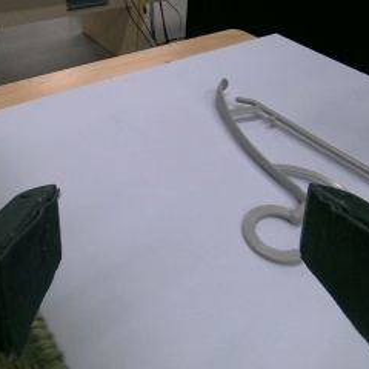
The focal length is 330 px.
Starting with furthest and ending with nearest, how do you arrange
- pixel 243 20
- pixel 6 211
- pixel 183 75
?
pixel 243 20
pixel 183 75
pixel 6 211

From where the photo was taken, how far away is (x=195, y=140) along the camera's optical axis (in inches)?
15.98

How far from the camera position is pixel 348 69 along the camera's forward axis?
24.26 inches

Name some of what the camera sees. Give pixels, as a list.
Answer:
- hanger (274, 169)

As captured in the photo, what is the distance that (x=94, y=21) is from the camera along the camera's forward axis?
1.874m

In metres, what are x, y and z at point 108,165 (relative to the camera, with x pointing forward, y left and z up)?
(0.352, 0.082, 0.021)

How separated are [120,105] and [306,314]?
321mm

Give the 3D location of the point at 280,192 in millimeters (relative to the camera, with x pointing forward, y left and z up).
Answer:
(363, -99, -9)

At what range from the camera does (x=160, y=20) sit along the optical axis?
1821 mm

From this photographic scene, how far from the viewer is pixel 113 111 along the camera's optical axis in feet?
1.395

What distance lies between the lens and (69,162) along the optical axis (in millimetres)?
347

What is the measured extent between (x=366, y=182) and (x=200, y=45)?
16.23 inches

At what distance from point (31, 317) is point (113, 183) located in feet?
0.872

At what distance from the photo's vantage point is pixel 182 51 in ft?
2.040

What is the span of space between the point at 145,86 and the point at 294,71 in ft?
0.877

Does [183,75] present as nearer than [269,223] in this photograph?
No

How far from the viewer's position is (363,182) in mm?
395
